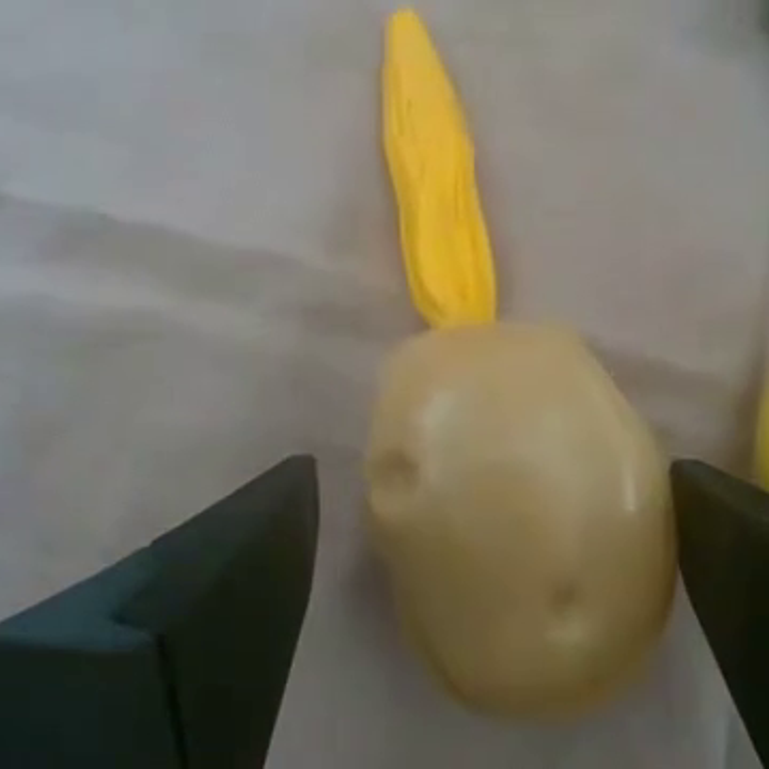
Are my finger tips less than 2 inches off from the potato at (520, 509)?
Yes
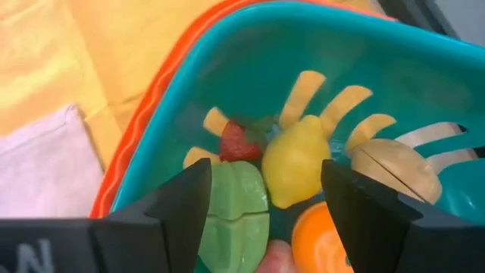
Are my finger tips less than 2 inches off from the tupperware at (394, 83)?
No
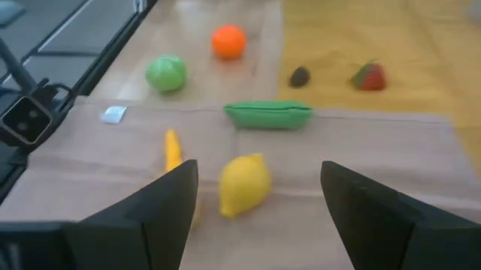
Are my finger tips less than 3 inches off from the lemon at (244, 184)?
No
